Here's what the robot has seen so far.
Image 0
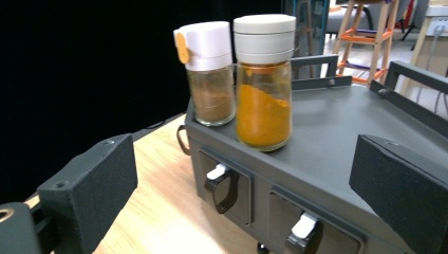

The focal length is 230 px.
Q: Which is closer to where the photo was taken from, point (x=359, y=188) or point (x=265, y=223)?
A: point (x=359, y=188)
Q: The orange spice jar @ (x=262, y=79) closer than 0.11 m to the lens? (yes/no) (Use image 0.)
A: no
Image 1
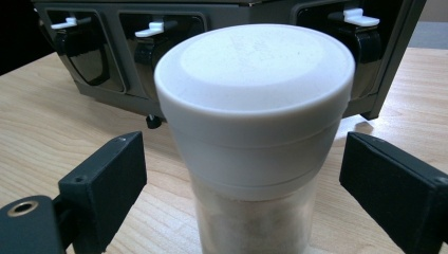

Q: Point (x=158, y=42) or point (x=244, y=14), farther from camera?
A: point (x=158, y=42)
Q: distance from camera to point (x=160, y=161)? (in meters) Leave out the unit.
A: 0.227
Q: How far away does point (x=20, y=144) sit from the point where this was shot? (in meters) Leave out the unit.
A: 0.267
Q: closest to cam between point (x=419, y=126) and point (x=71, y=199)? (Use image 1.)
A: point (x=71, y=199)
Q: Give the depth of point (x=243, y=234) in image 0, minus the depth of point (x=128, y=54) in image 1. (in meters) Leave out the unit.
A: 0.088
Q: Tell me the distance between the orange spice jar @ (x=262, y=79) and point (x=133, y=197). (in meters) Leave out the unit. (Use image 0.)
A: 0.292
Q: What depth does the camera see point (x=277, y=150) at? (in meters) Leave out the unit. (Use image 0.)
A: 0.257
